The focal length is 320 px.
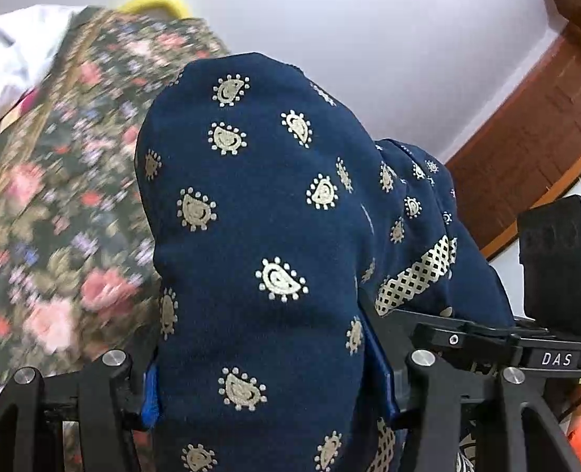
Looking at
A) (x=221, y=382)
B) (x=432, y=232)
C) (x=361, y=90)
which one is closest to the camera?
(x=221, y=382)

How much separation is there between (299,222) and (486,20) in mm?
2174

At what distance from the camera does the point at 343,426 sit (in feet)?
0.250

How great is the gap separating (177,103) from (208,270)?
55 millimetres

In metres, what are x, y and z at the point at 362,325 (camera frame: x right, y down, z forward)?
(0.022, 0.027, 0.094)

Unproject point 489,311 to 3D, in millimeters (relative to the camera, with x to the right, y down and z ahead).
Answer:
(125, 49, 172)

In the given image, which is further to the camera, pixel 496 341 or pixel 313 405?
pixel 496 341

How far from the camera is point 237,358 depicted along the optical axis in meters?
0.072

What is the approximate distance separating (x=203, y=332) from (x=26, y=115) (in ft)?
1.469

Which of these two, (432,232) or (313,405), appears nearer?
(313,405)

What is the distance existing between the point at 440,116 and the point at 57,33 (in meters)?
2.209

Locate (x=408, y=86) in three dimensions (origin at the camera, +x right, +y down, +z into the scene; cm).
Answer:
(72.4, -88.3, 170.9)

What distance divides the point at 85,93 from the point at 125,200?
0.207 metres

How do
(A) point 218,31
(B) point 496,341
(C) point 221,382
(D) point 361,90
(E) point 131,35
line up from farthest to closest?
1. (D) point 361,90
2. (A) point 218,31
3. (E) point 131,35
4. (B) point 496,341
5. (C) point 221,382

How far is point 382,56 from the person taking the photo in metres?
1.505

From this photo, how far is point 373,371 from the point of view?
8.3 centimetres

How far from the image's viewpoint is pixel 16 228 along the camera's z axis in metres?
0.229

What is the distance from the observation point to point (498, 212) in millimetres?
1817

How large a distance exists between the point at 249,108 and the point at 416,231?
0.114 m

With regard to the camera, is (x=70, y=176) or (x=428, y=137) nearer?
(x=70, y=176)

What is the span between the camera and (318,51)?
4.653ft

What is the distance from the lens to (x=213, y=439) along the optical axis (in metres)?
0.067

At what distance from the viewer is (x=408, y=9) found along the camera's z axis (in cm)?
128.2
